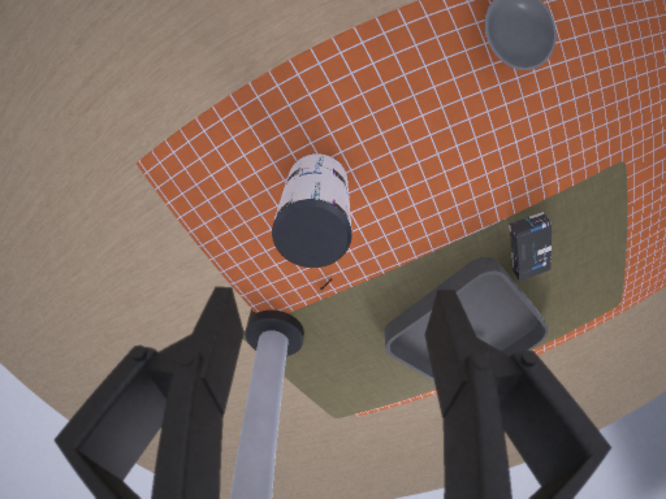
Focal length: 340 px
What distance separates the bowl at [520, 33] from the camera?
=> 11 inches
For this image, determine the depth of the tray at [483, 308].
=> 19 inches
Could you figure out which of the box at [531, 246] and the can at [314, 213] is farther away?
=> The box
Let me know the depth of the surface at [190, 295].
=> 67 inches
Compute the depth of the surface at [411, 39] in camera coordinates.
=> 11 inches
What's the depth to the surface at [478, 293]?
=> 18 inches
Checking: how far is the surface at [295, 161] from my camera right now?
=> 14 inches
